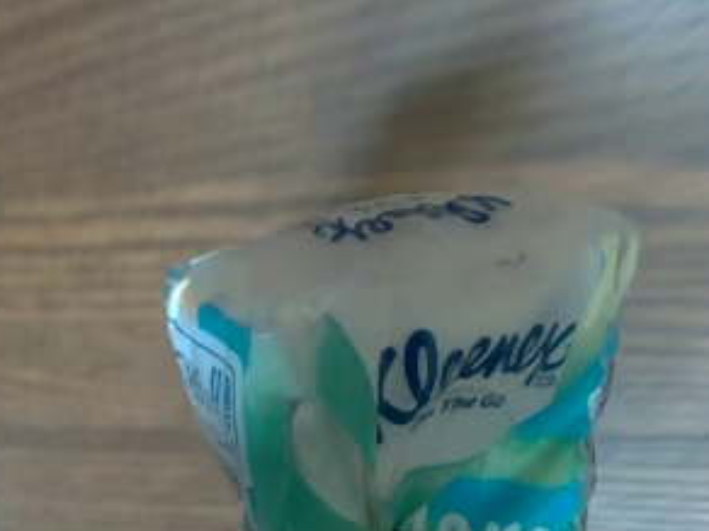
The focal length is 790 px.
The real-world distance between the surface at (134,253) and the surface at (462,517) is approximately 16.2 cm.
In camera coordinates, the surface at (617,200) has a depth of 19.6 cm.
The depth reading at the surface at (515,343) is 8.1 cm.
